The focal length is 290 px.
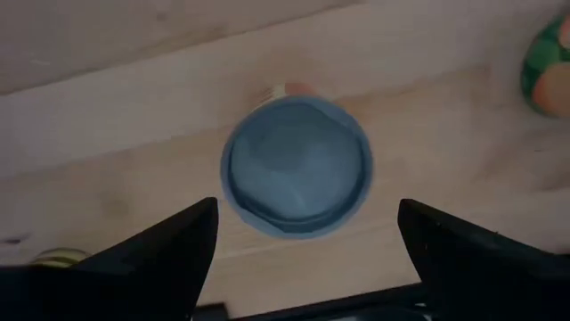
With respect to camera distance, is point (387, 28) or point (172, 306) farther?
point (387, 28)

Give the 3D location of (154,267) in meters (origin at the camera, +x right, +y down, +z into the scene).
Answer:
(-0.030, 0.023, 0.064)

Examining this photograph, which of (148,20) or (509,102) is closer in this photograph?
(148,20)

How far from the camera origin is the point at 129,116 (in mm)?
178

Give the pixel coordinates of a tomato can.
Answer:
(297, 167)

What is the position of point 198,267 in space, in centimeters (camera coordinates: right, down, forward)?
(-2.7, 3.1, 8.6)

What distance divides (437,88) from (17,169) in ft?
0.908

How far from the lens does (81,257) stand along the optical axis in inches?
8.05

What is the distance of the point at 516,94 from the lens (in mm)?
177

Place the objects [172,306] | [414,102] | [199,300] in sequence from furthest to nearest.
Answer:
1. [199,300]
2. [414,102]
3. [172,306]

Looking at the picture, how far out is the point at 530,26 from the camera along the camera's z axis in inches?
6.36

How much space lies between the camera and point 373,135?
186mm

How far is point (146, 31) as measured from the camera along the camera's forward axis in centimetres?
15.9

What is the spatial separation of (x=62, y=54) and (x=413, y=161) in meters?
0.224

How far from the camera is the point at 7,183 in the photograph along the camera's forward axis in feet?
0.637

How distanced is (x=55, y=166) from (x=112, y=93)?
6.8 centimetres

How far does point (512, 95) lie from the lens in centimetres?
17.7

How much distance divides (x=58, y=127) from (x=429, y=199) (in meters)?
0.252
